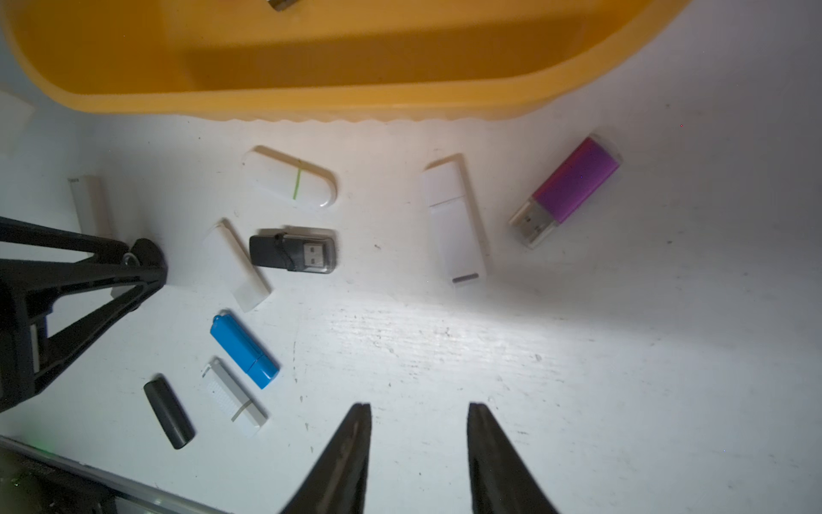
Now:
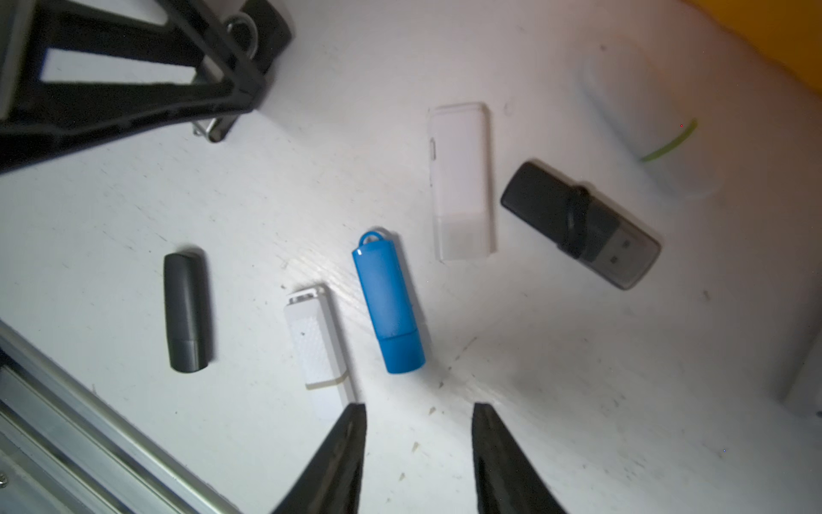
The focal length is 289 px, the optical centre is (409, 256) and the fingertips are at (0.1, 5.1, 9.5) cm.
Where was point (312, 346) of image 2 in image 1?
[221, 396]
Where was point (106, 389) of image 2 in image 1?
[161, 481]
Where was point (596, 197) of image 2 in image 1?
[287, 234]
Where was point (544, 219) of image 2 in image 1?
[272, 261]
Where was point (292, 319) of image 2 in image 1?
[206, 386]
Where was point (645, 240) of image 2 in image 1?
[318, 241]
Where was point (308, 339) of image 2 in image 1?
[217, 393]
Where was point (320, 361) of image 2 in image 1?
[228, 402]
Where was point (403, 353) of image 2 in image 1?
[260, 373]
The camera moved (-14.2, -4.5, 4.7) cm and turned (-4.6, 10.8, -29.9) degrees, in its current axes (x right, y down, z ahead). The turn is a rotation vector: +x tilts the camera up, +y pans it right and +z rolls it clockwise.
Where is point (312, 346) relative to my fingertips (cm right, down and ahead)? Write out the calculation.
Same point in image 1: (221, 396)
Lens distortion: small
Corrected for the turn = (221, 396) rotated by (4.6, -10.8, 29.9) degrees = (90, 248)
Disparity in x = 90 − 312 = -222 px
Pixels from centre = 90 − 409 = -319 px
Depth = (focal length × move right − pixels from centre × move ahead) ÷ disparity = (289 × (-14.2) − (-319) × 4.7) ÷ (-222) = (-4103.8 − (-1499.3)) ÷ (-222) = -2604.5 ÷ (-222) = 11.7 cm
Right of the camera ≈ -4.0 cm
Down from the camera ≈ 3.4 cm
From the fingertips = (right, down, depth) − fingertips = (-4.0, 3.4, 11.7) − (0.1, 5.1, 9.5) = (-4.1, -1.7, 2.2) cm
Between the fingers? no
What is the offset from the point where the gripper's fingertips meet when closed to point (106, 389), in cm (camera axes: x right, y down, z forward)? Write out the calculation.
Same point in image 1: (161, 481)
Lens distortion: small
Corrected for the turn = (161, 481) rotated by (4.6, -10.8, 29.9) degrees = (-36, 301)
Disparity in x = -36 − 106 = -142 px
Pixels from centre = -36 − 409 = -445 px
Depth = (focal length × move right − pixels from centre × move ahead) ÷ disparity = (289 × (-14.2) − (-445) × 4.7) ÷ (-142) = (-4103.8 − (-2091.5)) ÷ (-142) = -2012.3 ÷ (-142) = 14.2 cm
Right of the camera ≈ -15.0 cm
Down from the camera ≈ 6.1 cm
From the fingertips = (right, down, depth) − fingertips = (-15.0, 6.1, 14.2) − (0.1, 5.1, 9.5) = (-15.1, 1.0, 4.7) cm
Between the fingers? no
